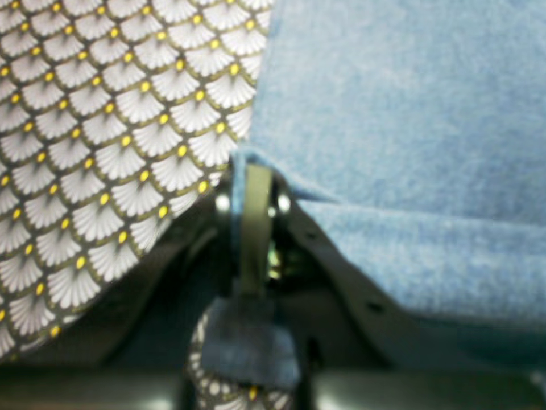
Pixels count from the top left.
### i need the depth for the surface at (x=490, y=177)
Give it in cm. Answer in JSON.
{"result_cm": 17.4}

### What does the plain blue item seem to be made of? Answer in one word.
Fabric

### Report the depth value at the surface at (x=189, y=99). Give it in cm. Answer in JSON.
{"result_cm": 20.3}

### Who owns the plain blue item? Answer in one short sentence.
I can't tell who owns it from the photo.

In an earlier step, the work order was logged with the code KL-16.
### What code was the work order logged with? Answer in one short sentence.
The work order was logged with the code KL-16.

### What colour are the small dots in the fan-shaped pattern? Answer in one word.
Yellow

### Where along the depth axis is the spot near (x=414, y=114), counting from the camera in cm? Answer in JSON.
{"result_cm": 18.7}

